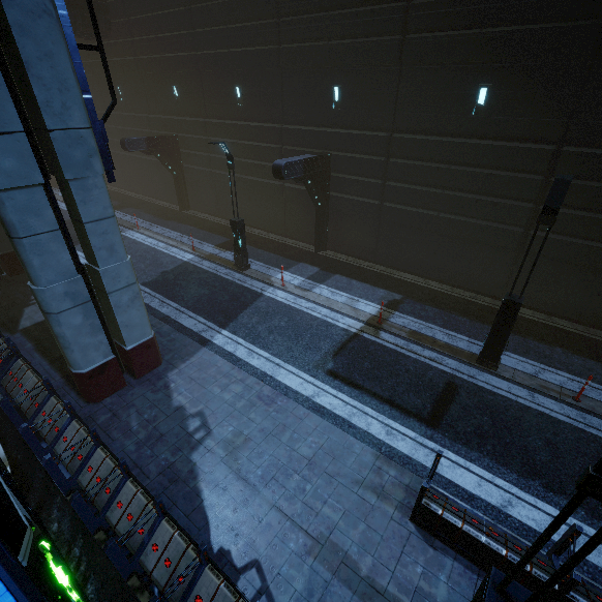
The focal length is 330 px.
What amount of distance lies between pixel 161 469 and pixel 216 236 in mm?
14967

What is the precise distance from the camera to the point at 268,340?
456 inches

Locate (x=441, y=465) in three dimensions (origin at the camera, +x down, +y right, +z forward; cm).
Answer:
(387, 328, 757)

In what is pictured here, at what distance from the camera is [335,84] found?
1473cm

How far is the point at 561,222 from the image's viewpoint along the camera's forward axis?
11563mm

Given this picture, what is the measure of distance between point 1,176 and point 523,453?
41.0ft

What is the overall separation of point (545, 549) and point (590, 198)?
34.8 feet

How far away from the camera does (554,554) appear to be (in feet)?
18.7

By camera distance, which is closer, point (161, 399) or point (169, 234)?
point (161, 399)

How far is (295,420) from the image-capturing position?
28.5 ft

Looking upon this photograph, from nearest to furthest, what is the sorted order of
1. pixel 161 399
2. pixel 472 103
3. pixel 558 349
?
pixel 161 399 → pixel 558 349 → pixel 472 103

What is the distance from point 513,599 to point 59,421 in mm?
9268

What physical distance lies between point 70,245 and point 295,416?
6.86 metres

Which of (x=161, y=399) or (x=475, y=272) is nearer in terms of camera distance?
(x=161, y=399)

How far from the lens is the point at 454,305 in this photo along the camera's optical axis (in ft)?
44.6

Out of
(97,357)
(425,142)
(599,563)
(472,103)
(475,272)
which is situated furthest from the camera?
(475,272)

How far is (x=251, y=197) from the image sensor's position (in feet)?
67.9

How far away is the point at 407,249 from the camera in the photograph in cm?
1577

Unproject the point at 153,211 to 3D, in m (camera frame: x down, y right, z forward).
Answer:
(-6.44, -10.65, 24.38)

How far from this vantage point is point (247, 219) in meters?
21.8

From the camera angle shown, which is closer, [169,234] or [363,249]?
[363,249]

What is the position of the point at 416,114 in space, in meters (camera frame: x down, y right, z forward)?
(-7.37, 4.58, 13.24)

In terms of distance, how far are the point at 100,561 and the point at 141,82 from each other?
26.4 m
